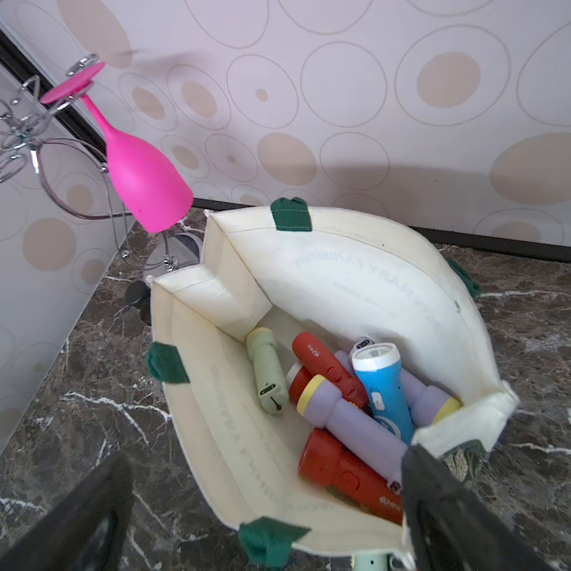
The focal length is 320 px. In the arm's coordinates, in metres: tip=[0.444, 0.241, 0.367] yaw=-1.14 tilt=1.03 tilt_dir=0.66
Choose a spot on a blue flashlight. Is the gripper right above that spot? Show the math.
Blue flashlight: pixel (379, 383)
Going straight down, the gripper lands at: (363, 478)
Gap right in the picture ≈ 0.030 m
Gap up in the picture ≈ 0.077 m
Picture right, in the arm's axes = (cos(yaw), sin(yaw)) = (cos(-1.14), sin(-1.14)) = (0.418, -0.909)
Picture up, in the arm's axes = (-sin(yaw), cos(yaw)) = (0.909, 0.418)
Move = gap right · picture right + gap up · picture up = 0.030 · (0.418, -0.909) + 0.077 · (0.909, 0.418) = (0.083, 0.005) m
Target = tip + move = (0.444, 0.241) + (0.083, 0.005) = (0.527, 0.246) m
Length of the move = √(0.083² + 0.005²) = 0.083 m
Lined up (within 0.02 m)? 0.083 ≥ 0.02, so no
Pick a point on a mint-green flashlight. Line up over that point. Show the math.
Mint-green flashlight: pixel (265, 376)
Going straight down, the gripper lands at: (363, 478)
Gap right in the picture ≈ -0.106 m
Gap up in the picture ≈ 0.104 m
Picture right, in the arm's axes = (cos(yaw), sin(yaw)) = (cos(-1.14), sin(-1.14)) = (0.418, -0.909)
Picture up, in the arm's axes = (-sin(yaw), cos(yaw)) = (0.909, 0.418)
Move = gap right · picture right + gap up · picture up = -0.106 · (0.418, -0.909) + 0.104 · (0.909, 0.418) = (0.050, 0.140) m
Target = tip + move = (0.444, 0.241) + (0.050, 0.140) = (0.494, 0.381) m
Length of the move = √(0.050² + 0.140²) = 0.149 m
Lined up to begin with (within 0.02 m)? 0.149 ≥ 0.02, so no
